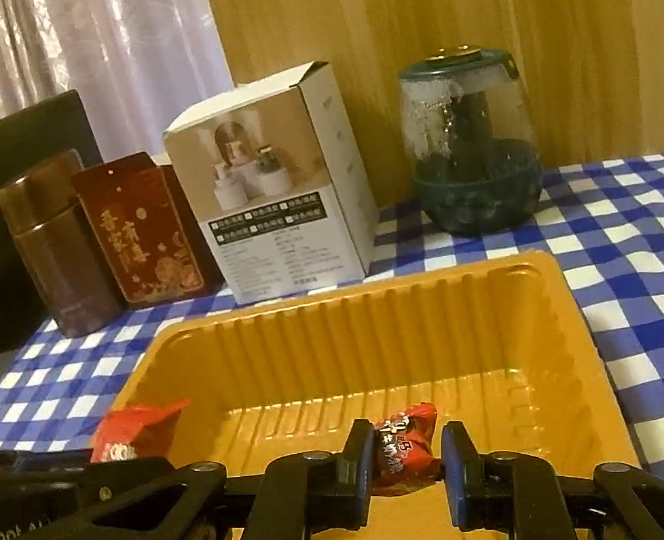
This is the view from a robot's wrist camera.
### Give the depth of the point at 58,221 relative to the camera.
Around 50.2 cm

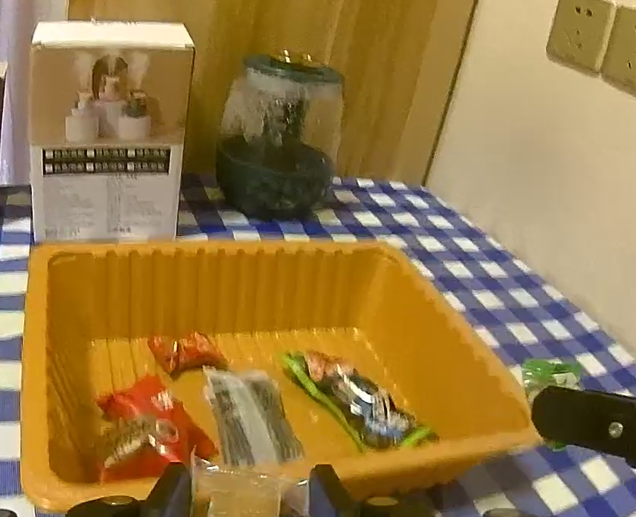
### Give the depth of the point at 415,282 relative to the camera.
Around 41.2 cm

